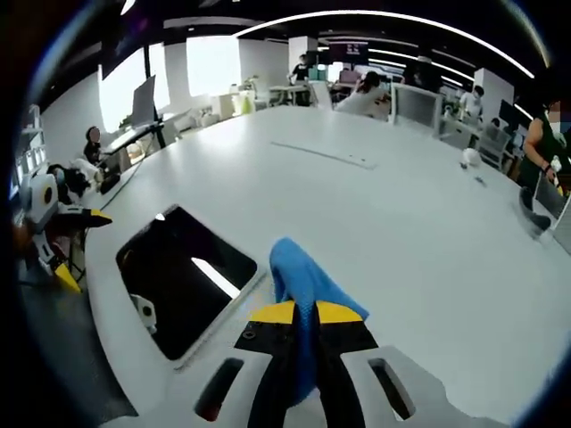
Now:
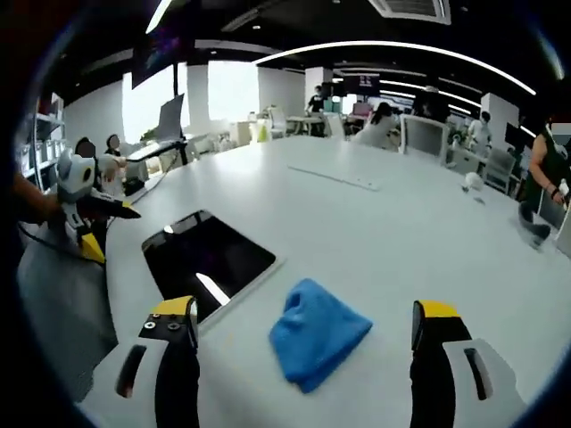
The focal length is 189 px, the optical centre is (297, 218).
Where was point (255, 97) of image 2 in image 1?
[237, 69]
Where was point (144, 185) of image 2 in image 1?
[119, 178]
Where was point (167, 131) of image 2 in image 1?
[141, 116]
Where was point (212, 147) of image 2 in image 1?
[194, 123]
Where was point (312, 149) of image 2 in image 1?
[298, 121]
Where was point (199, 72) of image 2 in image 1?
[177, 50]
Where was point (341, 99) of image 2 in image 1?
[326, 67]
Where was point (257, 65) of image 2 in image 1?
[238, 38]
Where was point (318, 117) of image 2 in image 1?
[303, 85]
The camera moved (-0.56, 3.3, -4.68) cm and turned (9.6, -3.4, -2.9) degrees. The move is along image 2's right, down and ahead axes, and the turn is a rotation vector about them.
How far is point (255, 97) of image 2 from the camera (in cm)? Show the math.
In image 1: (237, 69)
Lens distortion: too large to triangulate
Depth ≈ 456.9 cm
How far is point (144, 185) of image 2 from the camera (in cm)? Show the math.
In image 1: (119, 178)
Lens distortion: too large to triangulate
Depth ≈ 54.3 cm
